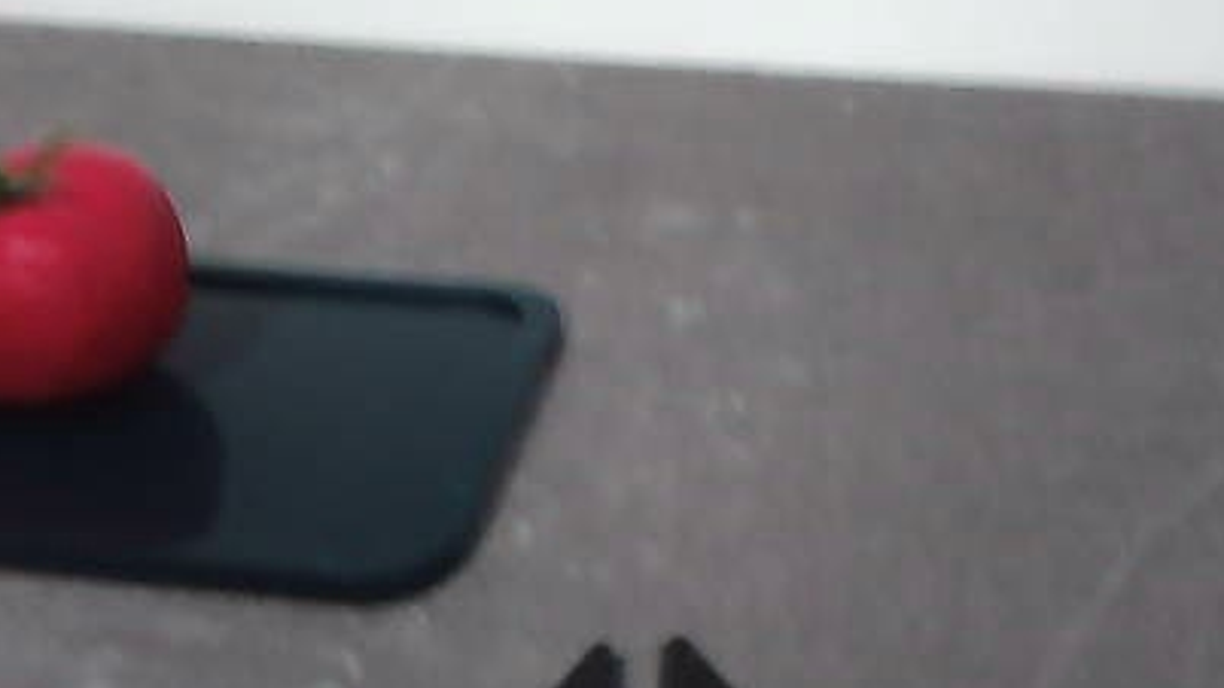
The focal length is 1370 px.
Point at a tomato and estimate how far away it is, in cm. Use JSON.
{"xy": [38, 263], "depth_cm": 36.7}
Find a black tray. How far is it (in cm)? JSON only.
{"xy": [315, 445], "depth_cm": 38.8}
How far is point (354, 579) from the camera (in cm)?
33.3
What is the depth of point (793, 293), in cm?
48.5
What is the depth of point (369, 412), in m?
0.40
